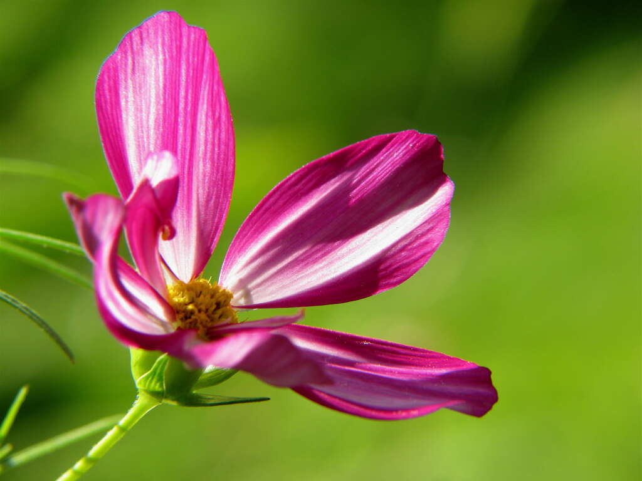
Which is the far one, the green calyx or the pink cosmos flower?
pink cosmos flower
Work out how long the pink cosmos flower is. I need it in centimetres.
7.3
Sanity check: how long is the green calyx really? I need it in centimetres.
1.8
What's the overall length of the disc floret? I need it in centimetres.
1.1
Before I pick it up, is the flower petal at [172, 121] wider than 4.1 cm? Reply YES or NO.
NO.
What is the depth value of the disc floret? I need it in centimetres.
17.1
